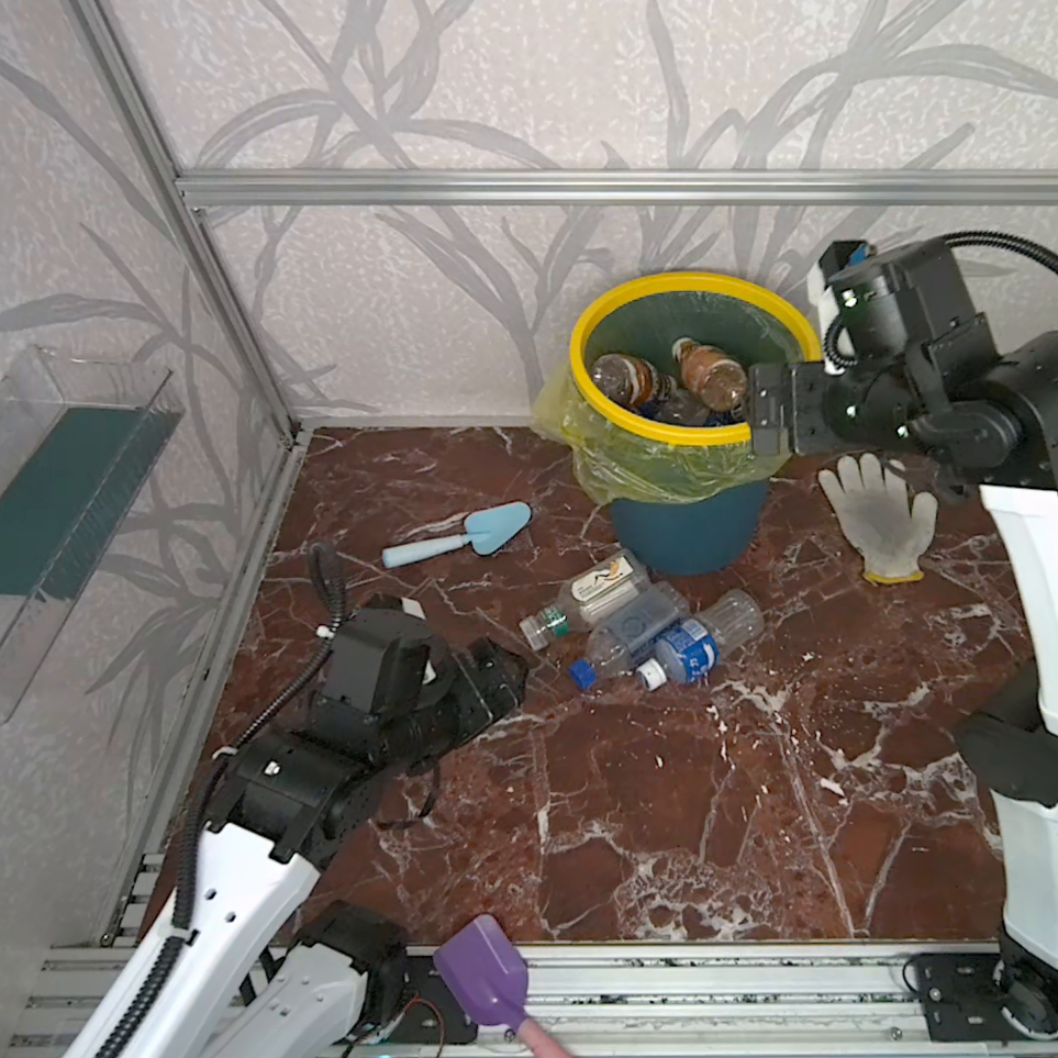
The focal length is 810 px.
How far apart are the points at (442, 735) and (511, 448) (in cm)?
62.8
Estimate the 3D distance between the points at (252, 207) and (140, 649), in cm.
55.1
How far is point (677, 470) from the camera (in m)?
0.85
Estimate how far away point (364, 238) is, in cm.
104.1
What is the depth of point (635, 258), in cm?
107.1
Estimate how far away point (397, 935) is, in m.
0.67
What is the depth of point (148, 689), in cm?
94.6
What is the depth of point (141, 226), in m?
0.94
